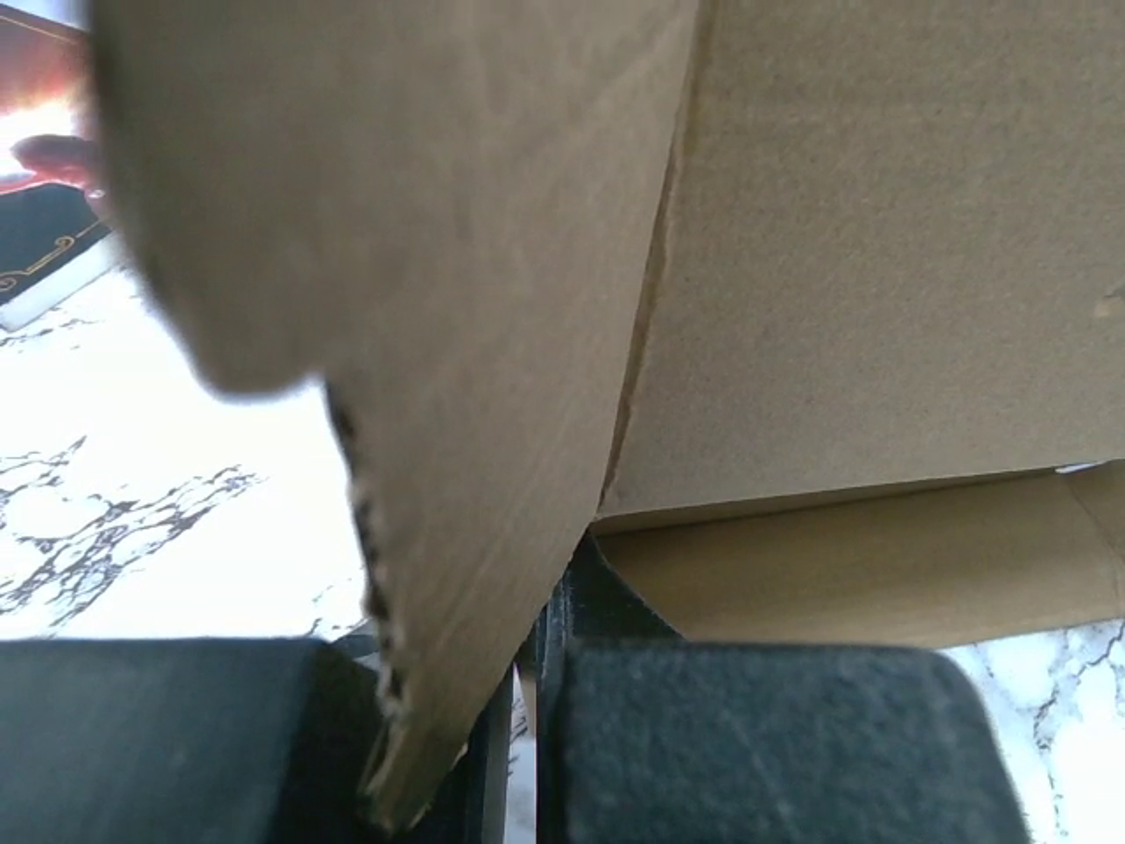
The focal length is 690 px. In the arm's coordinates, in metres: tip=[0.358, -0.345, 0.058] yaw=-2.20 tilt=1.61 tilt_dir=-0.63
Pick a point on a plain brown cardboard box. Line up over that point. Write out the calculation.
Plain brown cardboard box: pixel (897, 130)
Where the gripper would land: (525, 611)
Gap right in the image ≈ 0.035 m
Gap up in the image ≈ -0.012 m (measured in the arm's xy plane; from this camera angle, the point appears above the landing spot)
Image right, in the arm's axes = (cos(yaw), sin(yaw)) = (cos(-2.20), sin(-2.20)) = (-0.589, -0.808)
Image up, in the arm's axes = (-sin(yaw), cos(yaw)) = (0.808, -0.589)
Move = gap right × image right + gap up × image up = 0.035 × (-0.589, -0.808) + (-0.012) × (0.808, -0.589) = (-0.030, -0.021) m
New position = tip + move = (0.358, -0.345) + (-0.030, -0.021) = (0.328, -0.366) m
Length of the move = √((-0.030)² + (-0.021)²) = 0.037 m
Lined up before the move (within 0.02 m)? 0.037 ≥ 0.02, so no
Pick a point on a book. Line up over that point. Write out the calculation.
Book: pixel (57, 245)
Where the gripper would land: (525, 611)
Gap right in the image ≈ -0.169 m
Gap up in the image ≈ 0.124 m
Image right, in the arm's axes = (cos(yaw), sin(yaw)) = (cos(-2.20), sin(-2.20)) = (-0.589, -0.808)
Image up, in the arm's axes = (-sin(yaw), cos(yaw)) = (0.808, -0.589)
Move = gap right × image right + gap up × image up = -0.169 × (-0.589, -0.808) + 0.124 × (0.808, -0.589) = (0.200, 0.064) m
New position = tip + move = (0.358, -0.345) + (0.200, 0.064) = (0.558, -0.281) m
Length of the move = √(0.200² + 0.064²) = 0.210 m
Lined up before the move (within 0.02 m)? 0.210 ≥ 0.02, so no
